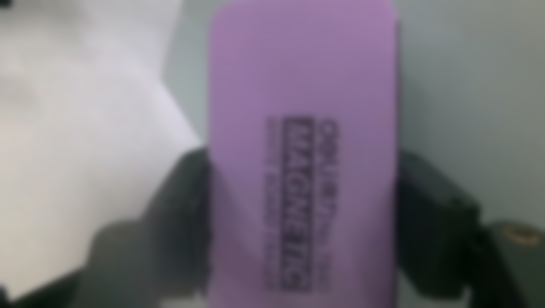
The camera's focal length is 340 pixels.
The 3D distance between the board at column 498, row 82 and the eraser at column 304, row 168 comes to six centimetres.
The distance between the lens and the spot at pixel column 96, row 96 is twenty-two centimetres.
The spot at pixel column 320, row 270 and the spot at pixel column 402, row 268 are two centimetres apart.
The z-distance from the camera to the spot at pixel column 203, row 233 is eight centimetres.
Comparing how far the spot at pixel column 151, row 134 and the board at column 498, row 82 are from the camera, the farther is the spot at pixel column 151, row 134.
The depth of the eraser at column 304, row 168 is eight centimetres.
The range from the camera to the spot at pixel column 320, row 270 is eight centimetres.
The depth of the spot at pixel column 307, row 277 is eight centimetres.
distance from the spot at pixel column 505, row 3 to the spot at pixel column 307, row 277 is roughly nine centimetres
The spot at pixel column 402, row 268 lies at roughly eight centimetres from the camera.
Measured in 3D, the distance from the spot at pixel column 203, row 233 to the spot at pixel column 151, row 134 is fourteen centimetres.
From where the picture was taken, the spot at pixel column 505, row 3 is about nine centimetres away.
